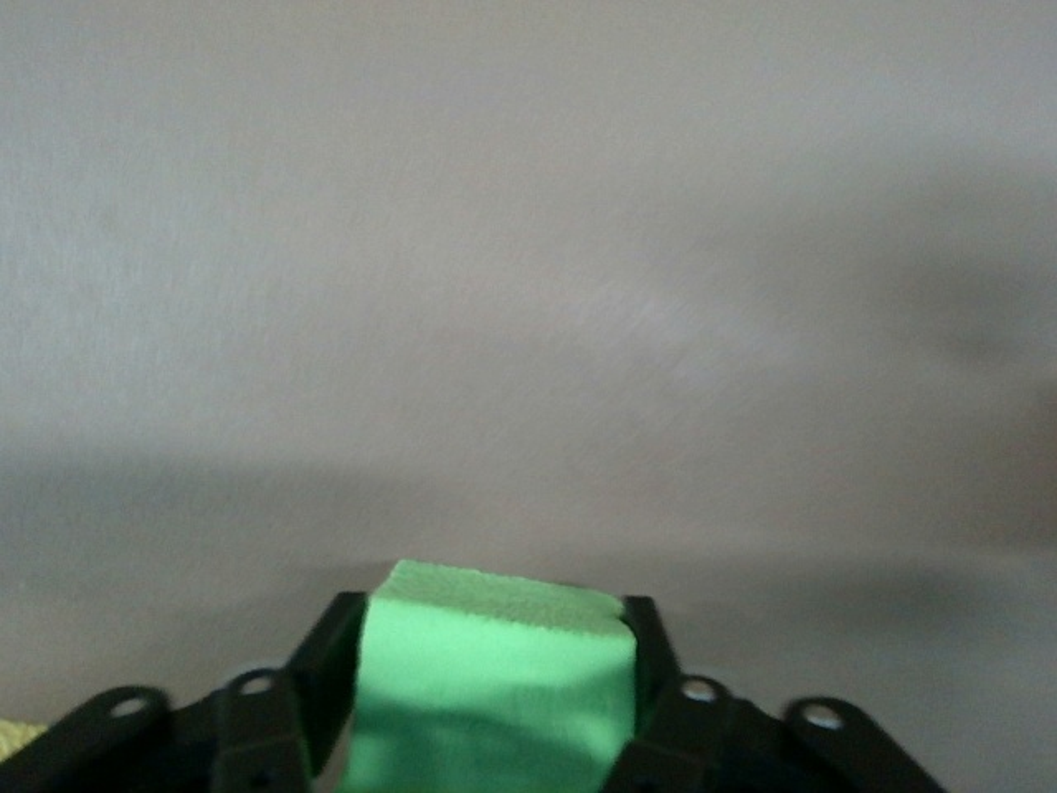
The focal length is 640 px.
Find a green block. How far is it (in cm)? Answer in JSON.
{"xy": [497, 678], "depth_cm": 12.5}
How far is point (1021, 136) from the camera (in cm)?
20.0
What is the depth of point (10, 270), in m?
0.17
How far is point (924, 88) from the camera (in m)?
0.20
